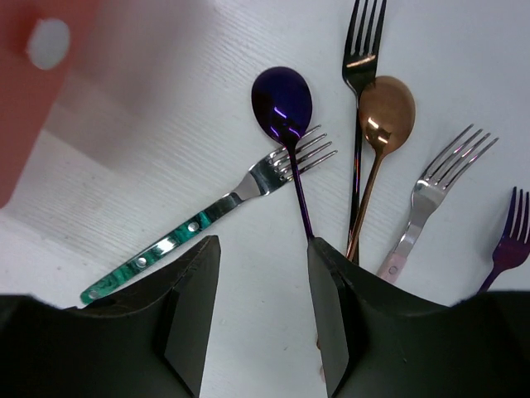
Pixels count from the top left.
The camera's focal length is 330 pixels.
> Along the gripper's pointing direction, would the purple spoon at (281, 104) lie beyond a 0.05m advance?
yes
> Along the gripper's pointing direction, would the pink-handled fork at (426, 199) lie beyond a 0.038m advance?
yes
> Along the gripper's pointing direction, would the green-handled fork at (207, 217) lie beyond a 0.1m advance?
no
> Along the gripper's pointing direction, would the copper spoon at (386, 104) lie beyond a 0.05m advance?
yes
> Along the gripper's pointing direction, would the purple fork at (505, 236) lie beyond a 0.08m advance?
no
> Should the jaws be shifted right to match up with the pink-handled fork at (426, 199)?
yes
